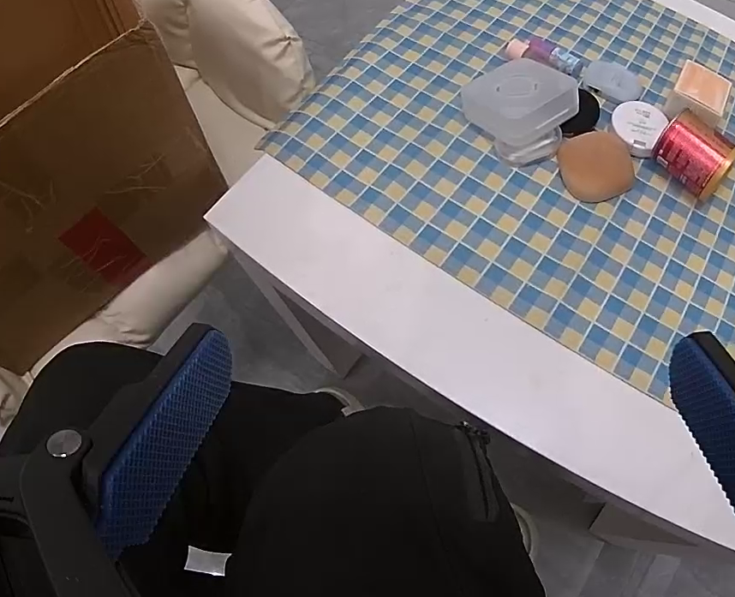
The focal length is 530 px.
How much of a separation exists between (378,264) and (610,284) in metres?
0.187

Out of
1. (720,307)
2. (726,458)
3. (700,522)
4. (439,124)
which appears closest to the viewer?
(726,458)

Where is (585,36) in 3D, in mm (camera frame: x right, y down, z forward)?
(241, -288, 498)

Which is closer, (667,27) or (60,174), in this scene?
(60,174)

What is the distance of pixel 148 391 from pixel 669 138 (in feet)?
1.412

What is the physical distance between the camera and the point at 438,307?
0.400 meters

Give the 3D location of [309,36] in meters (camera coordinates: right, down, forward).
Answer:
(-0.161, -0.644, 1.197)

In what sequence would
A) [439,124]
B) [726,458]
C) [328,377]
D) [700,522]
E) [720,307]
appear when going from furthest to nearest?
[328,377] → [439,124] → [720,307] → [700,522] → [726,458]

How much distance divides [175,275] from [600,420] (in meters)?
0.408

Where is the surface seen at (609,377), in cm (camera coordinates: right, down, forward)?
(17.6, 6.5, 36.2)

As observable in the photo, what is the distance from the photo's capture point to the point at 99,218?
420 millimetres

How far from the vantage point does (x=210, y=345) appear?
0.108 meters

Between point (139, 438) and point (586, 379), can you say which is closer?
point (139, 438)

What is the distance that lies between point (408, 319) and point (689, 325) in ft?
0.740

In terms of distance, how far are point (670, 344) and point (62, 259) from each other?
0.526 m

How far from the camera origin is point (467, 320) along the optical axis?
39.4 cm

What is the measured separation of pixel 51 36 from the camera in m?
0.482

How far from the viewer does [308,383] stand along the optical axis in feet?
2.872

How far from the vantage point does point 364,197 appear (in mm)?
443

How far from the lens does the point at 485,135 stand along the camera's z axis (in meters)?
0.455

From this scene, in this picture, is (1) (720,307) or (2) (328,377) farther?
(2) (328,377)

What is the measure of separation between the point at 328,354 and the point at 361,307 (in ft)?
1.193

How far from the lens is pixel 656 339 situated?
0.366m
